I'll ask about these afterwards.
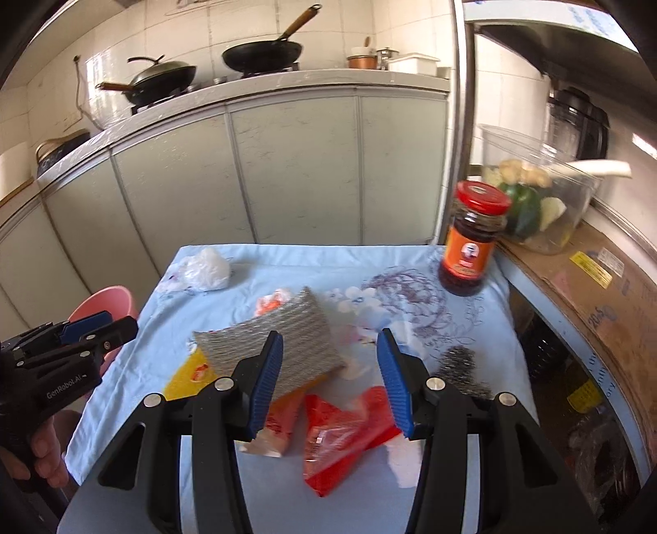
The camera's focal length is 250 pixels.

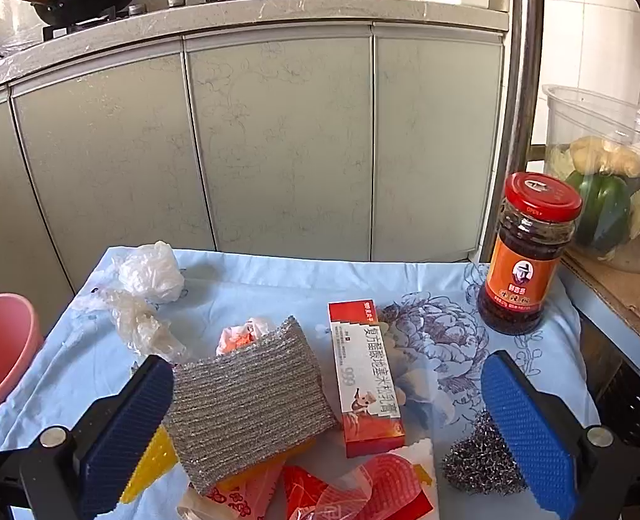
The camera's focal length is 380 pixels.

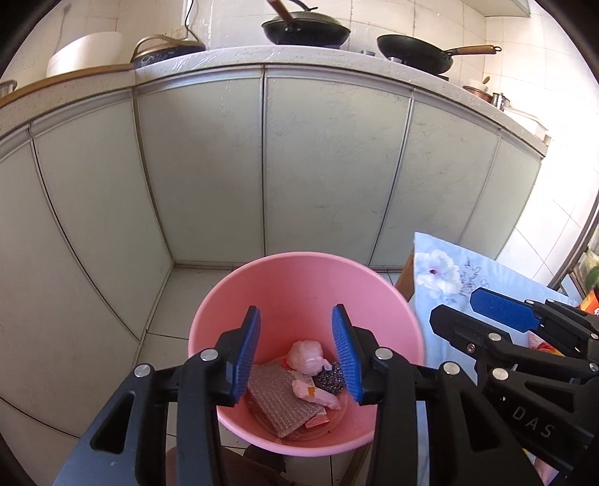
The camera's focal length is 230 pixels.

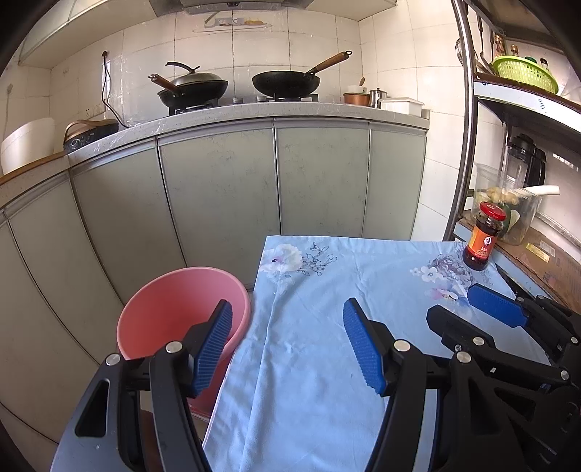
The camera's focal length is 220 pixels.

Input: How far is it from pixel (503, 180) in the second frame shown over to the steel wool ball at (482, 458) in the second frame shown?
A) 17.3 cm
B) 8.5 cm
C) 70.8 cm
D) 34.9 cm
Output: D)
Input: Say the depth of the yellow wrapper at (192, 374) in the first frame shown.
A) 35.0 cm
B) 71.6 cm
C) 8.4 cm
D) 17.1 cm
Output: D)
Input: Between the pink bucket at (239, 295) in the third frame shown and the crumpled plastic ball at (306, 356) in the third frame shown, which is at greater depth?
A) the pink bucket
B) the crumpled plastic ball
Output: B)
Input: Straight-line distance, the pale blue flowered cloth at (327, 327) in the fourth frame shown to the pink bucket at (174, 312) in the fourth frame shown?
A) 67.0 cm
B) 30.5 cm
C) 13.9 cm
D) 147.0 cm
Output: B)
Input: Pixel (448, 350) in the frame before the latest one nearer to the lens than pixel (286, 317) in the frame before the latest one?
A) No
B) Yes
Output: B)
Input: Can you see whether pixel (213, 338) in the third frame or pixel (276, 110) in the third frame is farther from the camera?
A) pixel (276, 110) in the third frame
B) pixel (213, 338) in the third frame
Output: A)
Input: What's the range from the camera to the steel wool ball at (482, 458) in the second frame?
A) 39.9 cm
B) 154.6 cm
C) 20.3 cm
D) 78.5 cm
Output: C)
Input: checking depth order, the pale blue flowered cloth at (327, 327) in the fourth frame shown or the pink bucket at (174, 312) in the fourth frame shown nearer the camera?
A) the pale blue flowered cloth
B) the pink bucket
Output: A)
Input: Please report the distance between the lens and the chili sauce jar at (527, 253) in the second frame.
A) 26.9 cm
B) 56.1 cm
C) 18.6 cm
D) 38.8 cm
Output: A)
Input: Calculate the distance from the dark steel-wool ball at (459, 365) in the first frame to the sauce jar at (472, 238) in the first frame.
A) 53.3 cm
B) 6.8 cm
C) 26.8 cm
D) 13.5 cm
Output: D)
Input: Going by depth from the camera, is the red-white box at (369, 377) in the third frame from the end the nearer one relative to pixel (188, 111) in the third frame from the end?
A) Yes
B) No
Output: A)
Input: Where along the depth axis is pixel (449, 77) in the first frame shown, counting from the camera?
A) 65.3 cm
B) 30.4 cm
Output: A)
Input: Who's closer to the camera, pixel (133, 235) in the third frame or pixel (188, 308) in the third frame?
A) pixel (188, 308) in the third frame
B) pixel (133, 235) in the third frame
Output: B)
